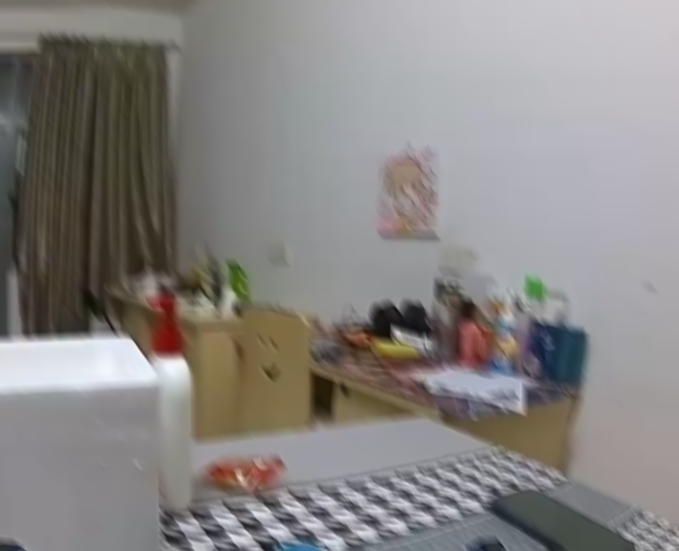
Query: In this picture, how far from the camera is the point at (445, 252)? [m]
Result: 1.672m
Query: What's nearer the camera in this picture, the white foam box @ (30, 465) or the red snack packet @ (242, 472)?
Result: the white foam box
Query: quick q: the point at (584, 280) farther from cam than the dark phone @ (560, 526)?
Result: yes
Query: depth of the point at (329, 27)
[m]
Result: 2.208m
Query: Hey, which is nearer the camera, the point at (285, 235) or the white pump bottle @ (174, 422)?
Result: the white pump bottle @ (174, 422)
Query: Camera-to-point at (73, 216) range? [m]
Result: 3.421m
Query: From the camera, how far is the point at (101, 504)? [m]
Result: 0.263m
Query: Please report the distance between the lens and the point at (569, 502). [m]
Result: 0.511m
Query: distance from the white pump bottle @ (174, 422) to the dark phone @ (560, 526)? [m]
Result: 0.382m
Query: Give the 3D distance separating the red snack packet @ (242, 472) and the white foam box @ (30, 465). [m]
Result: 0.270m
